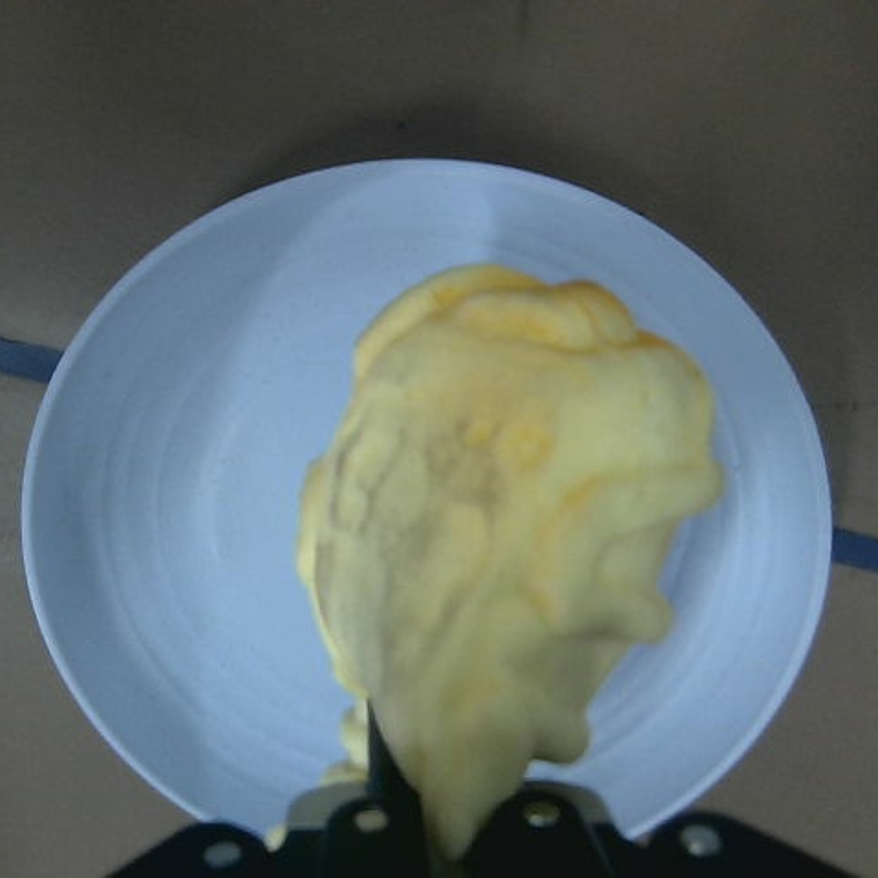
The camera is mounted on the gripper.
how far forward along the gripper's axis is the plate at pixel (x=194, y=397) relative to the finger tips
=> The fingertips would draw level with the plate at pixel (x=194, y=397) after a forward move of 2.9 inches.
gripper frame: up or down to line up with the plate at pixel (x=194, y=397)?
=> In the gripper frame, the vertical direction toward the plate at pixel (x=194, y=397) is up.
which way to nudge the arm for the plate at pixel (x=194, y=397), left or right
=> To bring the tool in line with the plate at pixel (x=194, y=397), nudge it left.
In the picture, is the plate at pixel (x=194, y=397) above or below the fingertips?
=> The plate at pixel (x=194, y=397) appears above the fingertips in the picture.
